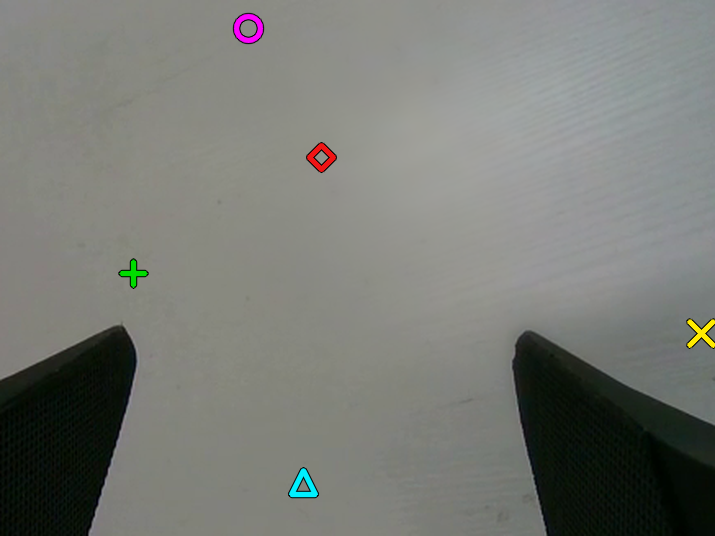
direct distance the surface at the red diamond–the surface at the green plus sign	149 millimetres
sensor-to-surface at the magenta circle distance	369 millimetres
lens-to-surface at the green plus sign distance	402 millimetres
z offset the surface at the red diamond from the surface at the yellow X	80 millimetres
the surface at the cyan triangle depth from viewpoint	345 millimetres
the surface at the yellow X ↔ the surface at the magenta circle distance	284 millimetres
